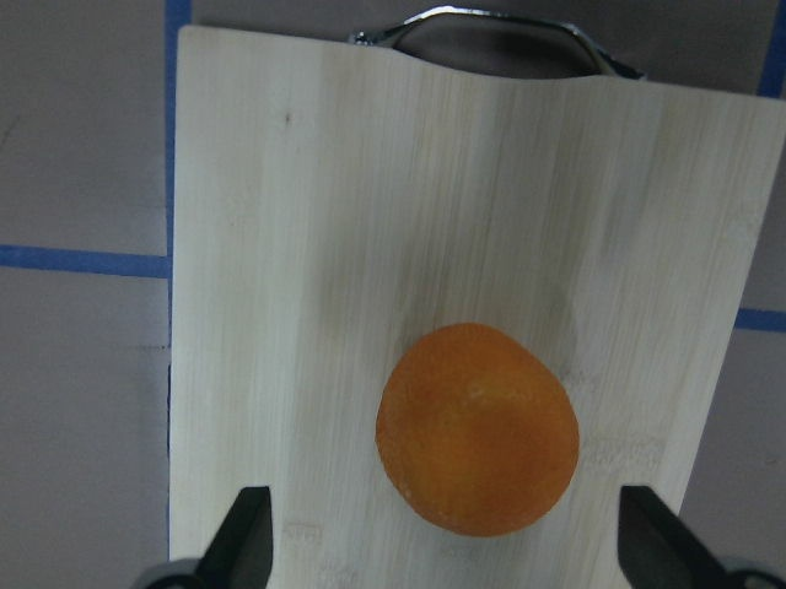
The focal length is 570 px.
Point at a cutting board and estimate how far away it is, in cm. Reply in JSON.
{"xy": [307, 246], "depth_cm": 23.7}
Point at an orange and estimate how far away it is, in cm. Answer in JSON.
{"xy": [475, 428], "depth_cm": 18.4}
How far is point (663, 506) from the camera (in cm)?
13.2
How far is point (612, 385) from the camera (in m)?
0.256
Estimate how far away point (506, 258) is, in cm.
23.9
